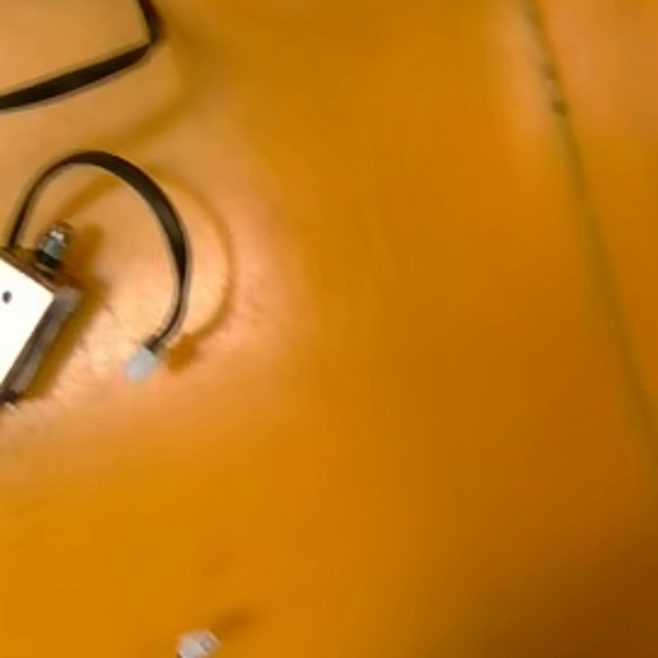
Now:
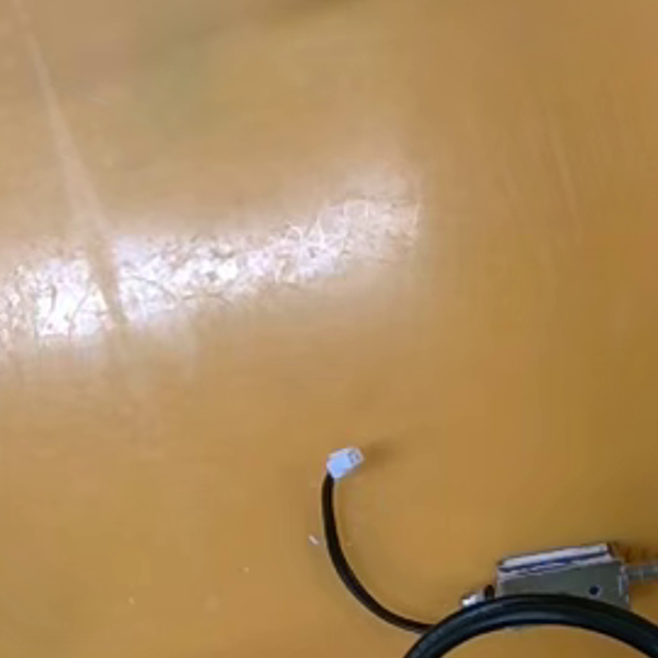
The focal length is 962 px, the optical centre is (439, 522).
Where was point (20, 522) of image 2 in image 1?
out of view
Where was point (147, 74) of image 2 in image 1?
out of view
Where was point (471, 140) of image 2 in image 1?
[299, 284]
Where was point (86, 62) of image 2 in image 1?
out of view
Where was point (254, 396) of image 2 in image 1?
[90, 574]
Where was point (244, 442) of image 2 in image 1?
[85, 624]
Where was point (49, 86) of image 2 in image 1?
out of view
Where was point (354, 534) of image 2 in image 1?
out of view
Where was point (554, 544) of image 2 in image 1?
out of view
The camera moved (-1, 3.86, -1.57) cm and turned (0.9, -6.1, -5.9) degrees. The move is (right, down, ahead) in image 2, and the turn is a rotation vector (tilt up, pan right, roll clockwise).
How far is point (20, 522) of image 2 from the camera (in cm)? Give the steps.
Same point in image 1: out of view, so can't triangulate
Depth ≈ 24.5 cm
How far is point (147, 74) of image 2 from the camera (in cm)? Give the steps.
Same point in image 1: out of view, so can't triangulate
Depth ≈ 21.7 cm
